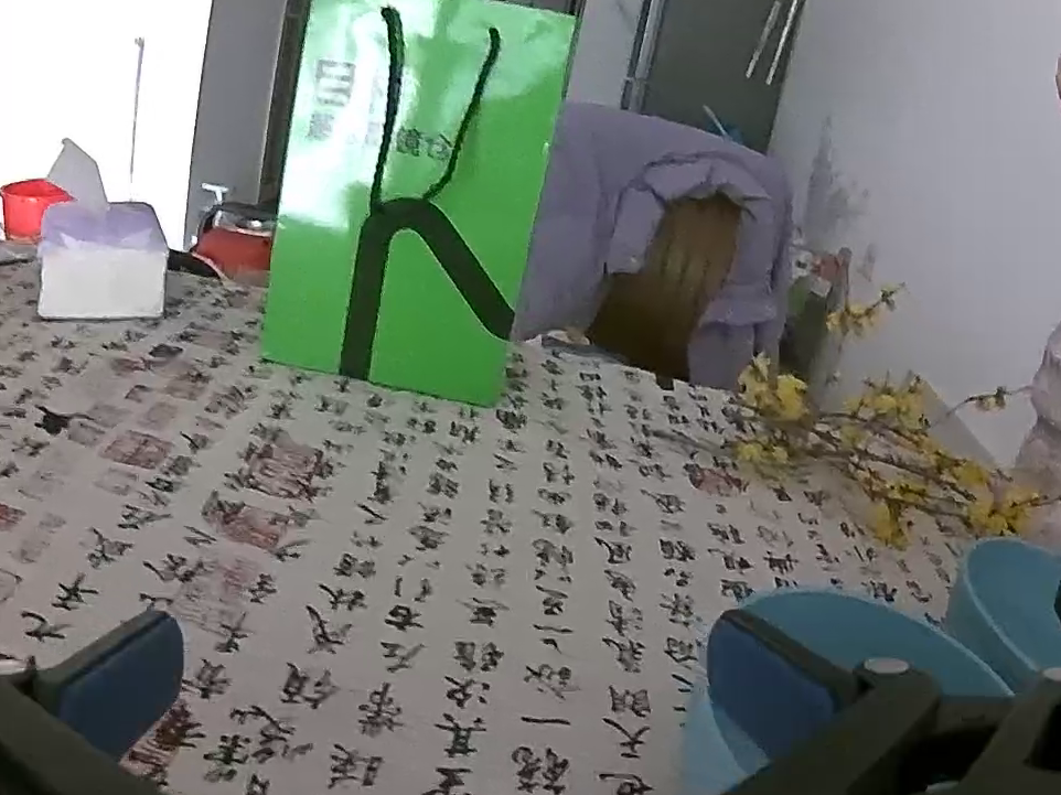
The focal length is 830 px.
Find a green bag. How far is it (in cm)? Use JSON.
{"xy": [428, 100], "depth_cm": 52.6}
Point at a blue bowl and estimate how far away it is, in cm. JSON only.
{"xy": [1004, 593], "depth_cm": 39.5}
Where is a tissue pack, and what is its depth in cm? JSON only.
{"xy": [103, 259], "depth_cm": 59.9}
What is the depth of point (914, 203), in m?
1.689
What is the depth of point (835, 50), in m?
2.323
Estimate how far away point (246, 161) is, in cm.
337.9
